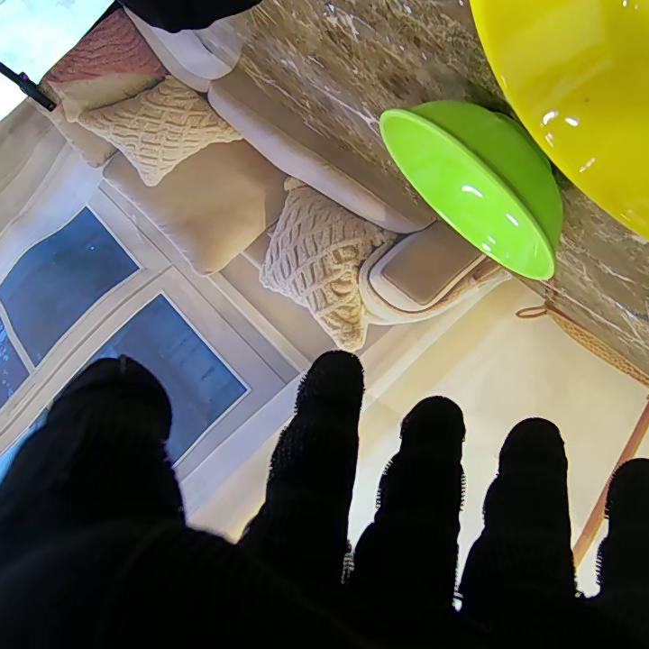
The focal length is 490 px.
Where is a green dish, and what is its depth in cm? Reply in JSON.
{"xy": [470, 159], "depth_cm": 24.9}
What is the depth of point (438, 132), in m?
0.253
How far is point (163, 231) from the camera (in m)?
0.736
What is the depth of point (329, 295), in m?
0.642
